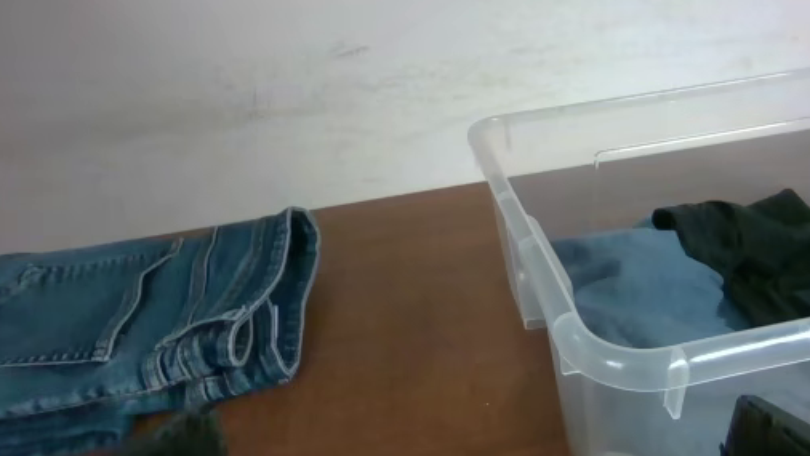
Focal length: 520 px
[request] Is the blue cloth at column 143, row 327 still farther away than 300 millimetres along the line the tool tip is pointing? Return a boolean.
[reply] false
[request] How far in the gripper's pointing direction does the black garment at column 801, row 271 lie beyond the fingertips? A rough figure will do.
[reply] 214 millimetres
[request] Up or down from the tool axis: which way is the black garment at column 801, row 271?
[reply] down
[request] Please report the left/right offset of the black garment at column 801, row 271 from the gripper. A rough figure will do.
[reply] 202 millimetres to the right
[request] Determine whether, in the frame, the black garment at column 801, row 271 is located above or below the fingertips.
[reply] above
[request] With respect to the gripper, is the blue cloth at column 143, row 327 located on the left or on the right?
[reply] left
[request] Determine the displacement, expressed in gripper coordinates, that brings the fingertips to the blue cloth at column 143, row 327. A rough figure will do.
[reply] 241 millimetres to the left; 144 millimetres down; 233 millimetres forward
